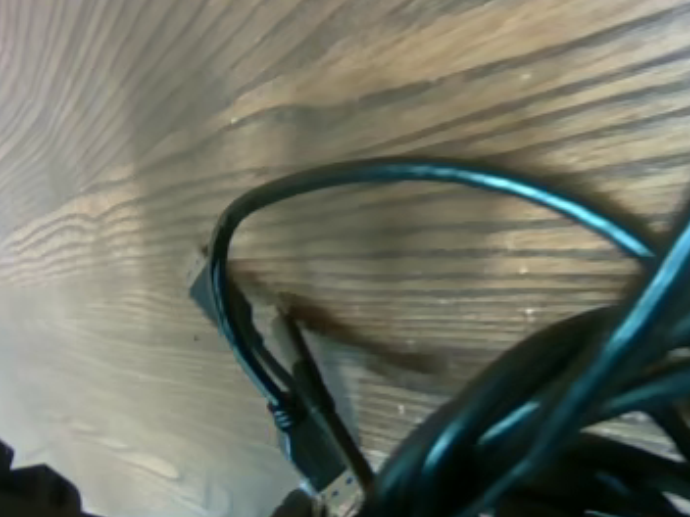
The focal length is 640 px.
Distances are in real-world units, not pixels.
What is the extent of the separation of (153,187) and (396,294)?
5.10 inches

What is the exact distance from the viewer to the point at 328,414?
0.629 feet

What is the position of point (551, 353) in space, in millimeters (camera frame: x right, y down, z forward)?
(35, 16, 103)

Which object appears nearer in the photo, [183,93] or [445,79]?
[445,79]

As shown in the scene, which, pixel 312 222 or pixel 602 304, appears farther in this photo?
pixel 312 222

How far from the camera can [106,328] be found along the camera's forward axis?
38.1 cm

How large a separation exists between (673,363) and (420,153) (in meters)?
0.068

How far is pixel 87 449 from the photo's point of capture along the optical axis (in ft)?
1.949

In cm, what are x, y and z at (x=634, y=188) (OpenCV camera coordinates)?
(4.8, -1.2, 10.1)

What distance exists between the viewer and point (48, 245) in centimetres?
40.9

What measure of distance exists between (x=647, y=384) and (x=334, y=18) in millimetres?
100

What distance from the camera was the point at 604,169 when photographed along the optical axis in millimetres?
104

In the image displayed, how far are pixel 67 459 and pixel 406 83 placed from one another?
706mm

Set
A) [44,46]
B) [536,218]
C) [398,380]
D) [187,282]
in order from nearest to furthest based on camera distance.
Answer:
1. [536,218]
2. [398,380]
3. [187,282]
4. [44,46]

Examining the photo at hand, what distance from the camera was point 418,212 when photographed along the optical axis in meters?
0.143

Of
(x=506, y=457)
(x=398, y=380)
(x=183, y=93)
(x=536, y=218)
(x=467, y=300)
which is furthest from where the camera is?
(x=183, y=93)

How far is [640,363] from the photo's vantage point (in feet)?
0.294

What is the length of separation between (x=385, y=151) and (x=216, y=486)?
0.826ft

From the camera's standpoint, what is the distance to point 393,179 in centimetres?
14.5

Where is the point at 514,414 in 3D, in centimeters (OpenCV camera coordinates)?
(2.7, 2.5, 9.9)

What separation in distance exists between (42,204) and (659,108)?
36.4 centimetres

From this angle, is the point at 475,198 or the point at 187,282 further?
the point at 187,282

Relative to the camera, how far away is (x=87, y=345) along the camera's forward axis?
43.7 cm
